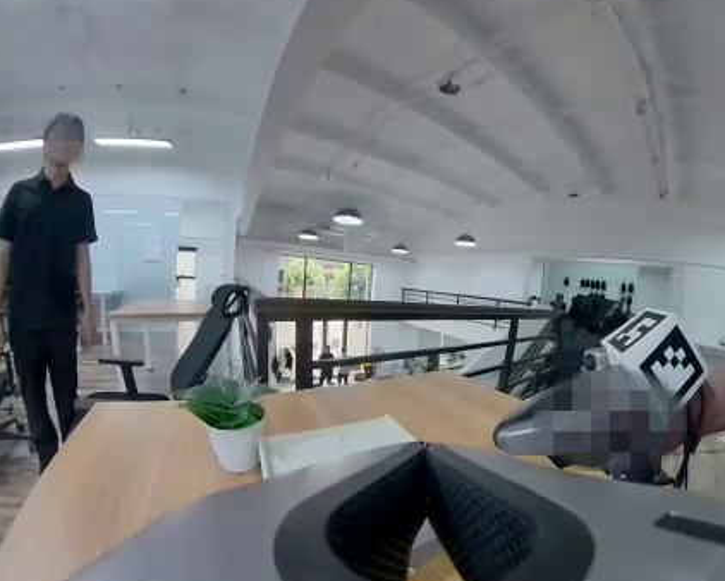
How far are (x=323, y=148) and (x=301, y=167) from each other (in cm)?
73.9

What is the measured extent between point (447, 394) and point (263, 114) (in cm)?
200.7

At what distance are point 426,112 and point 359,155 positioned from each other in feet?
5.24

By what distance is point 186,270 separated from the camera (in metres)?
4.54

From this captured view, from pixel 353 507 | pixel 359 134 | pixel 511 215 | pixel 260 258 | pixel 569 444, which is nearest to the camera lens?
pixel 353 507

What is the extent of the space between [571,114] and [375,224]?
4936 mm

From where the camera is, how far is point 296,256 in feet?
21.68

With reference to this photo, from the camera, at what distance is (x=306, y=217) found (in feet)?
22.11

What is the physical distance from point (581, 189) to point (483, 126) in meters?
2.86

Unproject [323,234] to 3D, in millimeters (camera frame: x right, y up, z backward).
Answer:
(-1003, 1426, -6768)

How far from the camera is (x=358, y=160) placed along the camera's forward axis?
15.578 feet

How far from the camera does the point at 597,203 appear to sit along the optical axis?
12.829ft

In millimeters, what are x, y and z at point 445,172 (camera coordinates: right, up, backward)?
(1566, 2396, -4818)

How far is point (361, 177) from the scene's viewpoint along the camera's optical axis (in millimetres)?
5435

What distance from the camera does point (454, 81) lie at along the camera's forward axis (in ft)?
6.32

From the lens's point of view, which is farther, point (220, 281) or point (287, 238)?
point (287, 238)

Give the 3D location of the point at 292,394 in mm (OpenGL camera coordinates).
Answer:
(-217, -305, -753)

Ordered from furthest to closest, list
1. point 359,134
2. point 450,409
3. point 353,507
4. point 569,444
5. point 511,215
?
point 511,215 > point 359,134 > point 450,409 > point 569,444 > point 353,507

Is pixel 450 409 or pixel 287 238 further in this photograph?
pixel 287 238

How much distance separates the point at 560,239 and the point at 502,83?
3622 mm

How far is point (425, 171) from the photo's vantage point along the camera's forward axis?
474.4 centimetres

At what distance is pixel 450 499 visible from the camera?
0.237ft

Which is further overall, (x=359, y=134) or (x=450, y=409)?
(x=359, y=134)
